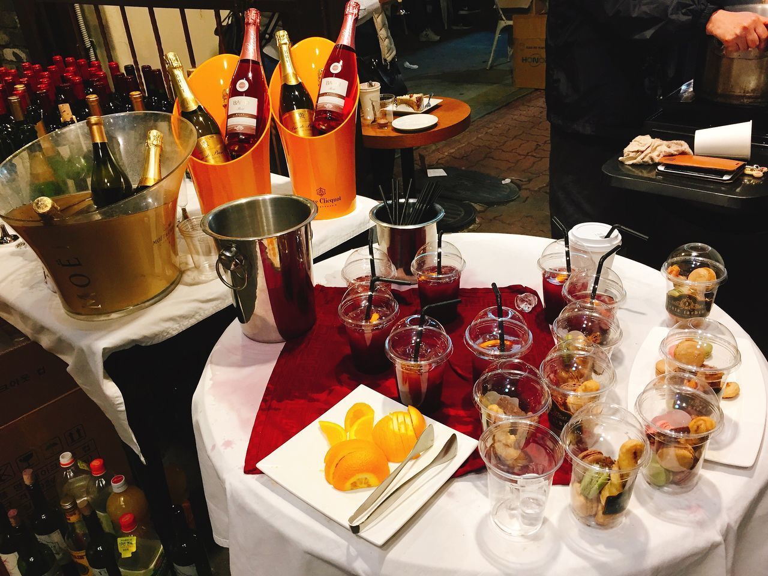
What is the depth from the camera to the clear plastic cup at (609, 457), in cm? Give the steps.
Opposite edges: (604, 402), (604, 528)
Actual span parallel to the image plane ≈ 18.6 cm
Span in the image = 528 - 402 = 126 px
Focal length ≈ 580 px
Depth = focal length × actual span / span in the image = 580 × 18.6 / 126 = 85.6 cm
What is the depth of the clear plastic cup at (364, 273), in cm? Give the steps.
Opposite edges: (341, 276), (391, 266)
Actual span parallel to the image plane ≈ 13.2 cm
Span in the image = √((391 - 341)² + (276 - 266)²) = 51 px
Depth = focal length × actual span / span in the image = 580 × 13.2 / 51 = 150.1 cm
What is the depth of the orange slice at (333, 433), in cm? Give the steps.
Opposite edges: (319, 420), (334, 445)
Actual span parallel to the image plane ≈ 5.1 cm
Span in the image = √((334 - 319)² + (445 - 420)²) = 29 px
Depth = focal length × actual span / span in the image = 580 × 5.1 / 29 = 102.0 cm
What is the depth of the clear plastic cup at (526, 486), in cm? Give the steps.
Opposite edges: (521, 421), (521, 536)
Actual span parallel to the image plane ≈ 18.0 cm
Span in the image = 536 - 421 = 115 px
Depth = focal length × actual span / span in the image = 580 × 18.0 / 115 = 90.8 cm
